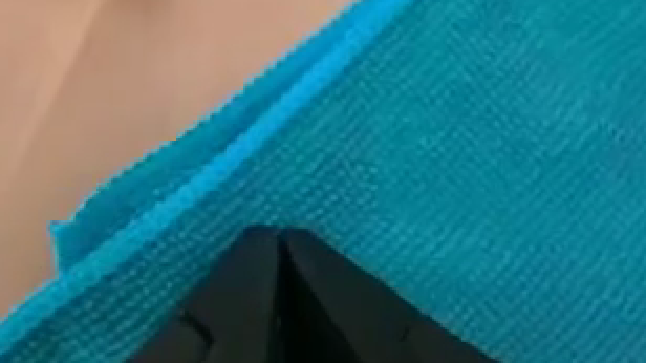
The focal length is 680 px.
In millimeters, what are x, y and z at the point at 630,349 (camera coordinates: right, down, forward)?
(48, 26, 118)

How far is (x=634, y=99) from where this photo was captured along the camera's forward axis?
124mm

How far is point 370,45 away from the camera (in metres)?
0.11

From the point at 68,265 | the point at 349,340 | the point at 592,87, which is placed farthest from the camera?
the point at 592,87

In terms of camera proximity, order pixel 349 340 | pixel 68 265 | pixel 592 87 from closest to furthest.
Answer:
pixel 349 340
pixel 68 265
pixel 592 87

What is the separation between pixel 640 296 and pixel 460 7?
56 millimetres

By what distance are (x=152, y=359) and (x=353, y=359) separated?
0.02 m

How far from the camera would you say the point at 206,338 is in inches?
2.71

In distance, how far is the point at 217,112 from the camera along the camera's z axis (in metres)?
0.11

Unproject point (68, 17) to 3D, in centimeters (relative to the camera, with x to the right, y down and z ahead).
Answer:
(-4.3, -2.7, 10.7)

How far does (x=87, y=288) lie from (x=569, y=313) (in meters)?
0.08

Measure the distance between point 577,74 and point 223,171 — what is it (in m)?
0.06

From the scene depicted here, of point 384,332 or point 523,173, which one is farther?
point 523,173

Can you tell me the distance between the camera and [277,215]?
0.11 meters

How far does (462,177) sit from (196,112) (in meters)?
0.04

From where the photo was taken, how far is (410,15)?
0.381ft

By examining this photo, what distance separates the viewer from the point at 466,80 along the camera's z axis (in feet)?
0.39

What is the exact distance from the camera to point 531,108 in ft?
0.39

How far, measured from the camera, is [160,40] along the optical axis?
0.11 m

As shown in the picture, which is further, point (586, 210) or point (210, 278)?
point (586, 210)

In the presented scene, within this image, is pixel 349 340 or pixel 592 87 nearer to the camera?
pixel 349 340

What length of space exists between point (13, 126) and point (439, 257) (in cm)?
7.1

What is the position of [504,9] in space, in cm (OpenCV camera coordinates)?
(3.0, -3.0, 12.1)
